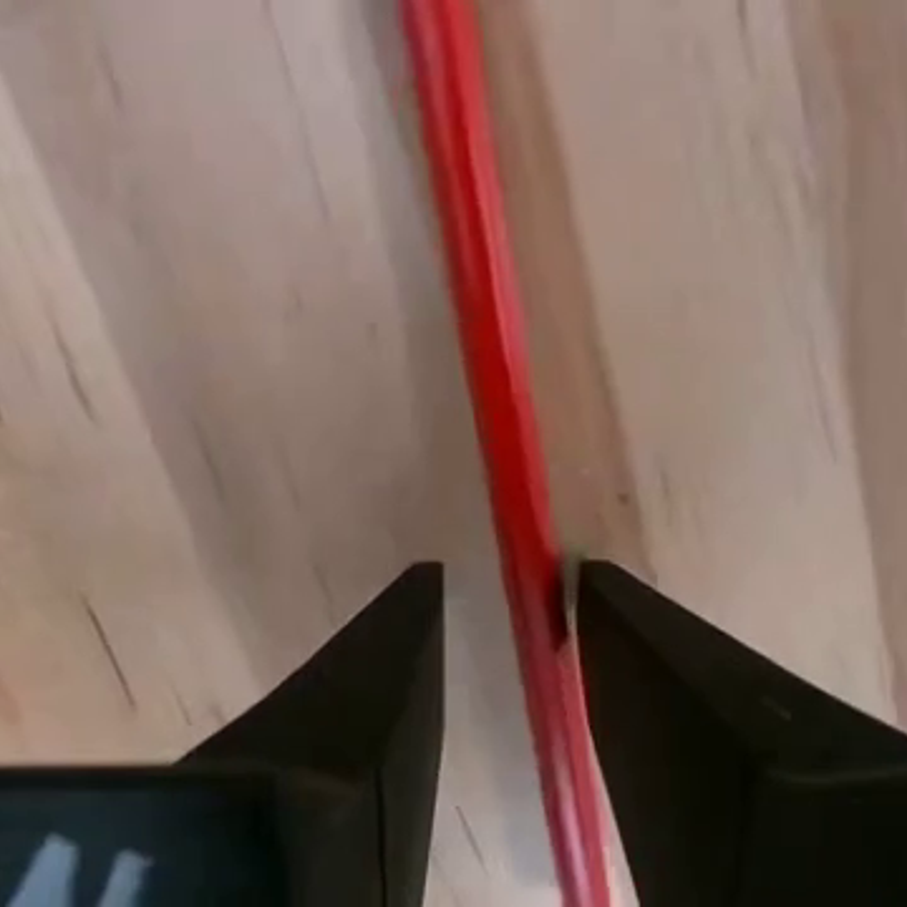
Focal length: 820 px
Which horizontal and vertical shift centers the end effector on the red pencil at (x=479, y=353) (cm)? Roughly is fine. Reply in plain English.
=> Move 1 cm left and 3 cm up to align with the red pencil at (x=479, y=353).
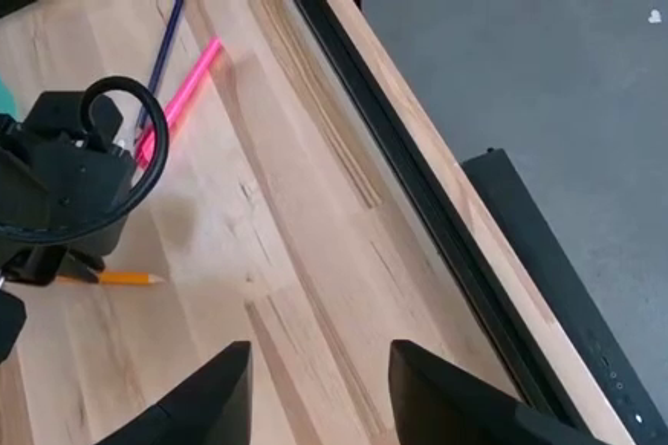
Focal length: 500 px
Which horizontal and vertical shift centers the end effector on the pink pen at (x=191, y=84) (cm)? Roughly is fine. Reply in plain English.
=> Move 9 cm left and 6 cm up to align with the pink pen at (x=191, y=84).
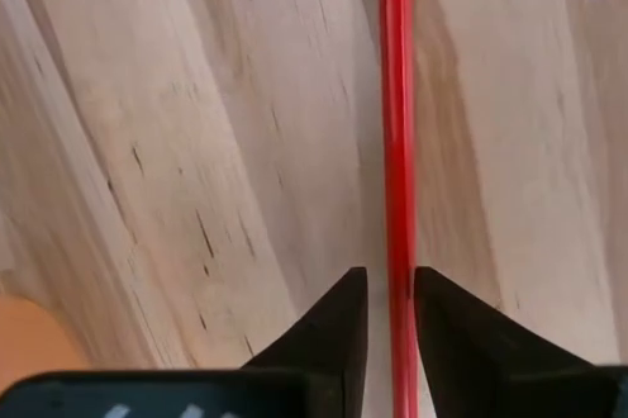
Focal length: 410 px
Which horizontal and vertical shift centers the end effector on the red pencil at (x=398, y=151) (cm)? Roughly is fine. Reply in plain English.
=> Move 0 cm right and 3 cm up to align with the red pencil at (x=398, y=151).
